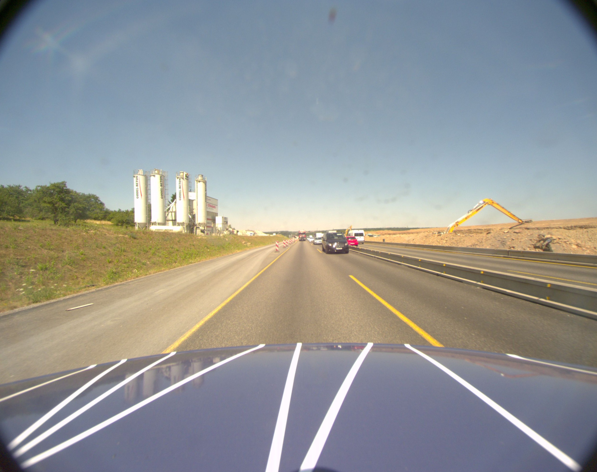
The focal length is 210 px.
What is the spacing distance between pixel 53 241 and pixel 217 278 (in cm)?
979

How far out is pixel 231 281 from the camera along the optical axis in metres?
8.35

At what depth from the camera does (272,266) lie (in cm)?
1186

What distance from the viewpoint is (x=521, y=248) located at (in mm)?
16144

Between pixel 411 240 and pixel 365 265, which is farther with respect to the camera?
pixel 411 240

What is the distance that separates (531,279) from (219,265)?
1454 centimetres

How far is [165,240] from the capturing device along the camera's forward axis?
19.5 metres

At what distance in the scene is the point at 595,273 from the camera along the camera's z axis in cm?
802

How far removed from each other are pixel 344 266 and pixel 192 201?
7069 cm

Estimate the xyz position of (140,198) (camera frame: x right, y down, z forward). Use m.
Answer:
(-40.05, -10.10, 52.84)

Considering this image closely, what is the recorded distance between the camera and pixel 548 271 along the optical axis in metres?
8.56

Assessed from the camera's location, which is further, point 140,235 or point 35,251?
point 140,235

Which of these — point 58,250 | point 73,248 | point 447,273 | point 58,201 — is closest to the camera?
point 447,273

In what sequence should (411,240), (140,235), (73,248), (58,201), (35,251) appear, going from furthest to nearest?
1. (58,201)
2. (411,240)
3. (140,235)
4. (73,248)
5. (35,251)

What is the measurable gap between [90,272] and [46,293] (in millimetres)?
4126

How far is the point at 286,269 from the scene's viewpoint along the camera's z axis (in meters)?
10.6

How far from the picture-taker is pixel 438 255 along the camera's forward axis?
50.0 feet

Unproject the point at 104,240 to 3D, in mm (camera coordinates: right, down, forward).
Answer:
(-12771, 171, 13724)

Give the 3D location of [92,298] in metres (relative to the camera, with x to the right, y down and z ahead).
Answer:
(-6.41, 1.86, 6.50)

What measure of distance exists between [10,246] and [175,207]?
198ft

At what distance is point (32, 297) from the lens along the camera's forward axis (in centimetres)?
636

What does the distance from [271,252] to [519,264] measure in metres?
18.9

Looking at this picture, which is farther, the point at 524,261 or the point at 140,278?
the point at 524,261
